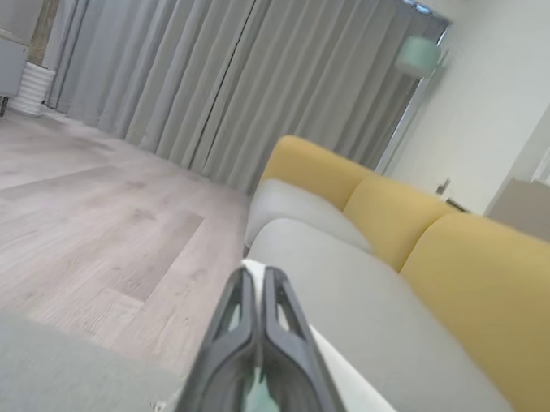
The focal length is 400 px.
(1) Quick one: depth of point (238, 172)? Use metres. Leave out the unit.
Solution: 3.66
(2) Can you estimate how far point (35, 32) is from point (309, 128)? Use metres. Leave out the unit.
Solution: 2.21
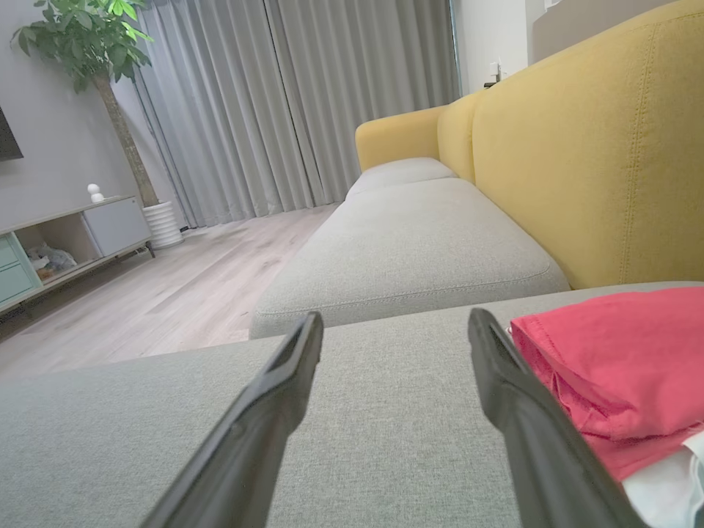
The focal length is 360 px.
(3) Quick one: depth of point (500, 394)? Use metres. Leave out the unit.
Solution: 0.07
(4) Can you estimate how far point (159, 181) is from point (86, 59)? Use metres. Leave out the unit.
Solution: 1.12
